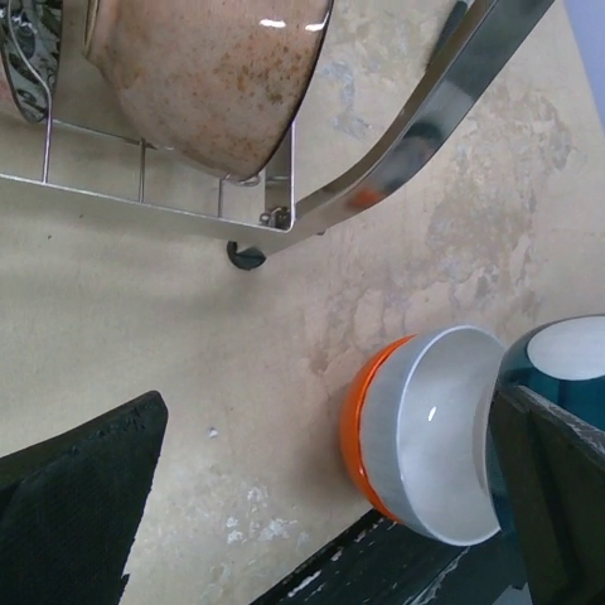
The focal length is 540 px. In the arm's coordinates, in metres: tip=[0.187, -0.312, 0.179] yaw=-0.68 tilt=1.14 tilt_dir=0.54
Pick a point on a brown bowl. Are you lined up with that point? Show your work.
Brown bowl: pixel (203, 62)
Going straight down, the gripper lands at: (155, 403)
Offset right in the picture ≈ -0.032 m (as if seen from straight overhead; perspective puts the point's pixel right of the landing spot)
Offset up in the picture ≈ 0.108 m
Picture right, in the arm's axes = (cos(yaw), sin(yaw)) = (cos(-0.68), sin(-0.68)) = (0.778, -0.629)
Picture up, in the arm's axes = (-sin(yaw), cos(yaw)) = (0.629, 0.778)
Move = offset right × picture right + offset up × picture up = -0.032 × (0.778, -0.629) + 0.108 × (0.629, 0.778) = (0.043, 0.104) m
Target = tip + move = (0.187, -0.312) + (0.043, 0.104) = (0.230, -0.208) m
Length of the move = √(0.043² + 0.104²) = 0.113 m
Lined up (within 0.02 m)? 0.113 ≥ 0.02, so no
